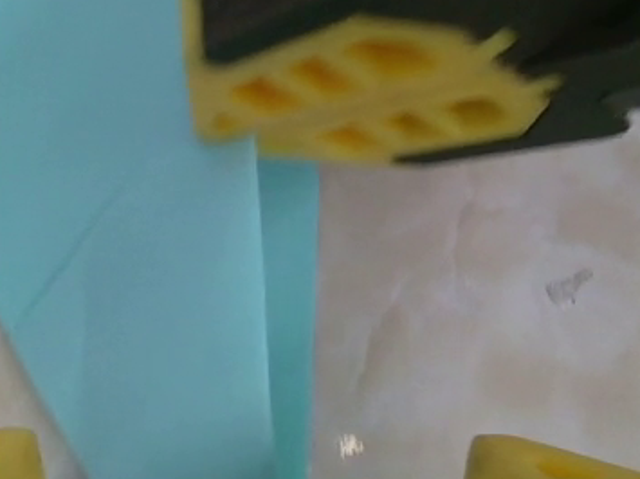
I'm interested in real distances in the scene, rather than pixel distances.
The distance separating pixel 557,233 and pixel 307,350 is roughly 0.072 m.
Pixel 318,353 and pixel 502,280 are 0.049 m apart.
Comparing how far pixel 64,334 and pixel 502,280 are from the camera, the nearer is pixel 64,334.
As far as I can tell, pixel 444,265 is 0.176 m from the camera.
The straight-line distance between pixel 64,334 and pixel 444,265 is 0.091 m.
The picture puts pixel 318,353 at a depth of 0.162 m.
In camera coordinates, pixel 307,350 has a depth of 0.161 m.
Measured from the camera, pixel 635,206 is 0.192 m away.
